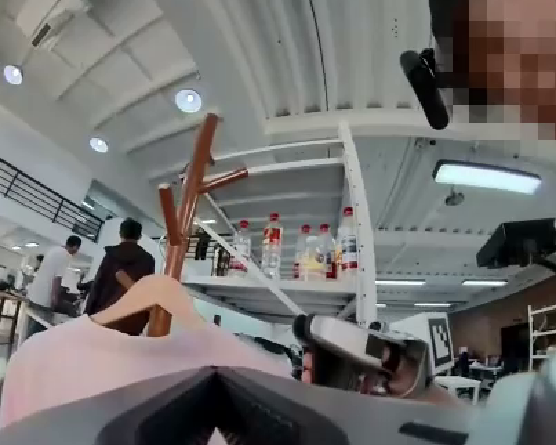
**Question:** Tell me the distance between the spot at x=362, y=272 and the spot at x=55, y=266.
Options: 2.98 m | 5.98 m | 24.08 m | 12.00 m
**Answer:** 2.98 m

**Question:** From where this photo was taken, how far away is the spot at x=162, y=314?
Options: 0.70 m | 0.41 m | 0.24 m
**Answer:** 0.24 m

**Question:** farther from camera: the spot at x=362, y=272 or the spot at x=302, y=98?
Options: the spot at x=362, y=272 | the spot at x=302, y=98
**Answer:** the spot at x=302, y=98

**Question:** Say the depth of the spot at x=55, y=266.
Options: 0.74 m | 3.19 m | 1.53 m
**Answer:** 1.53 m

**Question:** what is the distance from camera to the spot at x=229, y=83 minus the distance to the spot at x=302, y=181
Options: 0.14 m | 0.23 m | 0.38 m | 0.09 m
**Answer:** 0.38 m

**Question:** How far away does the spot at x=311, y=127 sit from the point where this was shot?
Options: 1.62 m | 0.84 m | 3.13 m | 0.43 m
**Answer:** 1.62 m

